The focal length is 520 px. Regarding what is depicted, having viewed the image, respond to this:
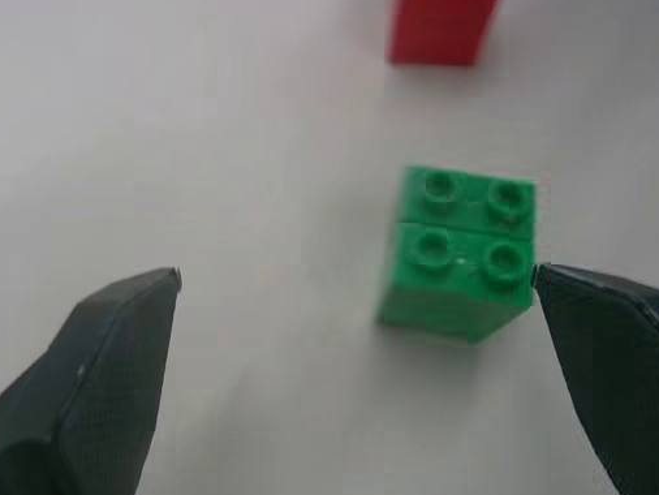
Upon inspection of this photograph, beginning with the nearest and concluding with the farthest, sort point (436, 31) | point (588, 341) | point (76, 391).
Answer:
point (76, 391) → point (588, 341) → point (436, 31)

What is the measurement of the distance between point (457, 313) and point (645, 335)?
0.054 m

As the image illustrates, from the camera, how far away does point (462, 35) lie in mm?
163

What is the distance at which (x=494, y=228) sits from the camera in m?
0.119

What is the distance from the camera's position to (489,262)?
11.2cm

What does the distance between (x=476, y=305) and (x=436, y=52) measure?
9.4 centimetres

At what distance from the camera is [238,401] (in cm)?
13.2

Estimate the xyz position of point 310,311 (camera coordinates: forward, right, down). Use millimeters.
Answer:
(145, -5, 18)

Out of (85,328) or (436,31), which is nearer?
(85,328)

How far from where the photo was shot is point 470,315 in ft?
0.405

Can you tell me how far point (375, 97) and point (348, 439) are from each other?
110mm

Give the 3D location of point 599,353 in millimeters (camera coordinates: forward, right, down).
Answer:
(83, 42, 17)

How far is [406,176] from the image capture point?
0.128 meters

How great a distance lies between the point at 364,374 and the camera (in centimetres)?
13.9

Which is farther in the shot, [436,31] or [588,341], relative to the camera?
[436,31]

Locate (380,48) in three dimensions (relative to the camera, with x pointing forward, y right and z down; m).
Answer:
(0.183, 0.018, -0.071)

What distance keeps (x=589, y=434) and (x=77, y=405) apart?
7.8 centimetres

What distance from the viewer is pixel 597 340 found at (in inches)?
3.28

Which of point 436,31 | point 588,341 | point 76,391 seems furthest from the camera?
point 436,31

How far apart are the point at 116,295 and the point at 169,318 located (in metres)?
0.020

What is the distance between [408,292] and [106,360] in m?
0.071

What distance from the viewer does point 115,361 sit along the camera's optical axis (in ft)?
0.220
